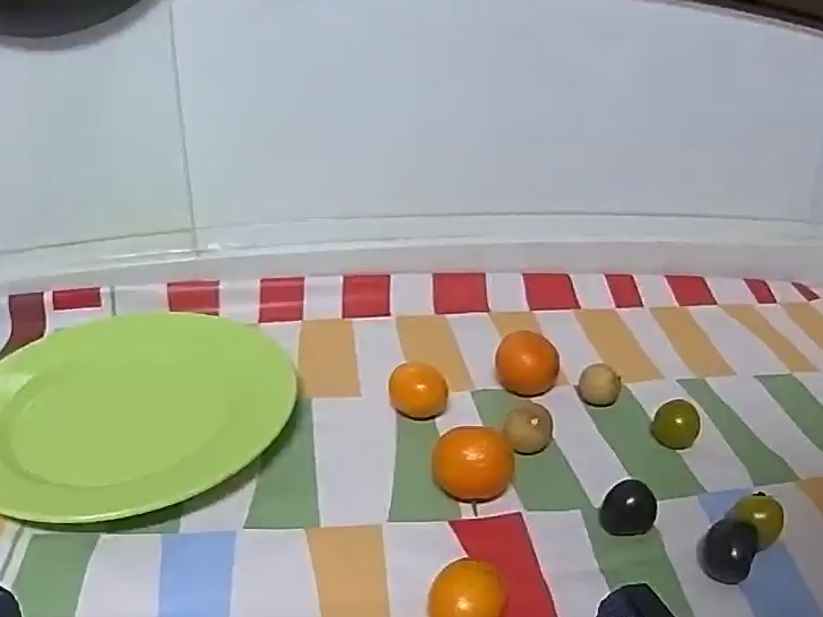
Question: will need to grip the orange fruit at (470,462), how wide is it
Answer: Approx. 1.6in.

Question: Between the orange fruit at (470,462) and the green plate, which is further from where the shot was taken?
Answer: The green plate.

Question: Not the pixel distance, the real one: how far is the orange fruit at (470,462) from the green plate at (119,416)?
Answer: Approx. 8.5in.

